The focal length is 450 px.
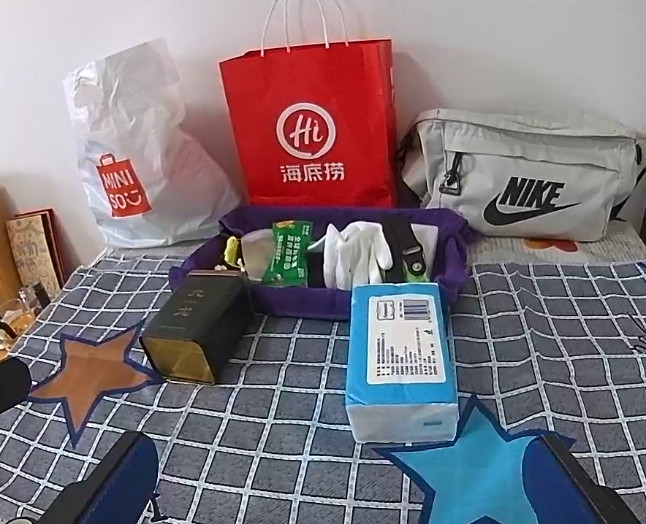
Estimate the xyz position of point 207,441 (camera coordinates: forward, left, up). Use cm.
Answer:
(37.7, 10.7, -16.2)

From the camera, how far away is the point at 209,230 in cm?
69.0

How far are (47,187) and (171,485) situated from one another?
2.750 feet

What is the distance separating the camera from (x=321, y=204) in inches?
26.80

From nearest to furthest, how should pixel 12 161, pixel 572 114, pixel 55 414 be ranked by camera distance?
pixel 55 414 < pixel 572 114 < pixel 12 161

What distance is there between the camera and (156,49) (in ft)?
1.776

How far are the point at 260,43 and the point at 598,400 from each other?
0.689 m

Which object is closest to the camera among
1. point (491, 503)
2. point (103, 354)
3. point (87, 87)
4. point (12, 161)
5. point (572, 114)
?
point (491, 503)

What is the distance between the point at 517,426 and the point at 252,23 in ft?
2.236

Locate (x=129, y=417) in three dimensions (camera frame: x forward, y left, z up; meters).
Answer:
(0.408, 0.198, -0.153)

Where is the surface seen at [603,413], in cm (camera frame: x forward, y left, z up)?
(34.0, -25.9, -13.4)

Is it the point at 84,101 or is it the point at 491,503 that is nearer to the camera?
the point at 491,503

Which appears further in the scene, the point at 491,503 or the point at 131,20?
the point at 131,20

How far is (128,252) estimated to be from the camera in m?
0.701

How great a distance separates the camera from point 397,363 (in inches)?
14.22

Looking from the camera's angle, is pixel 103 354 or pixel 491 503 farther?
pixel 103 354

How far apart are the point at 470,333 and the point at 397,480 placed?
0.196m

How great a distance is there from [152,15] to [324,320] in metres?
0.610

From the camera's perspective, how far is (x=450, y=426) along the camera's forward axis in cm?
34.0

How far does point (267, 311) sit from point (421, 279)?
18.1 cm

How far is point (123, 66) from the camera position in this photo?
1.716ft

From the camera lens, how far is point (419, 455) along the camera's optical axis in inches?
13.38

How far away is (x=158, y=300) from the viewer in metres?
0.579
